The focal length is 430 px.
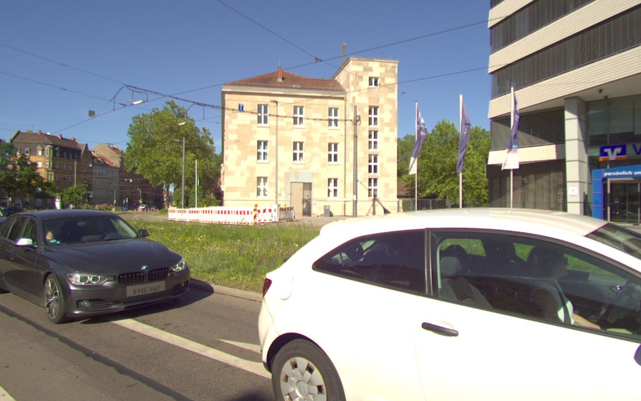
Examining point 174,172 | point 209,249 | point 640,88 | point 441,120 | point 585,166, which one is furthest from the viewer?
point 441,120

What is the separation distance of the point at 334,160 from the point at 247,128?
1054 centimetres

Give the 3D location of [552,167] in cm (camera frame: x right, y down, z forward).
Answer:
(1727, -236, 3307)

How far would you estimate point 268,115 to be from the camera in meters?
42.1

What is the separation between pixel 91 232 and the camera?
7.18 metres

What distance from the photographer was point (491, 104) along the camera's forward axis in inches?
1410

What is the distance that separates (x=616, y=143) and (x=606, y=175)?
127 inches

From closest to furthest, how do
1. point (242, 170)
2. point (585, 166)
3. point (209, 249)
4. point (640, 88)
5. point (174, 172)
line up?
point (209, 249), point (640, 88), point (585, 166), point (242, 170), point (174, 172)

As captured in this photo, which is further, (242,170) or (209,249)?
(242,170)

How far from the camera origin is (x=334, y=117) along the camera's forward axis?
4549 centimetres

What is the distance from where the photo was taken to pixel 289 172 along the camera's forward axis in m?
42.4

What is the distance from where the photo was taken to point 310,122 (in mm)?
42884

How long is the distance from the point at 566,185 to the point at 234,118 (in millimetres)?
28556

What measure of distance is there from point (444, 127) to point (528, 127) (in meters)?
37.6

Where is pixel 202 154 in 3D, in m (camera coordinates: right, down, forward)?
(-19.62, -7.49, 69.86)

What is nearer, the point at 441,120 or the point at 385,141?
the point at 385,141

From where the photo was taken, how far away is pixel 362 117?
42.8m

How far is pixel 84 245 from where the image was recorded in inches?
229

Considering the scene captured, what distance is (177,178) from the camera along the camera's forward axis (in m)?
65.7

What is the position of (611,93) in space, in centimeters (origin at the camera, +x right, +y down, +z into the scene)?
(1856, -665, 2848)

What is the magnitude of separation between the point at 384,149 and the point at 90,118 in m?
29.0

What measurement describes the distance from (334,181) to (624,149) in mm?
25561
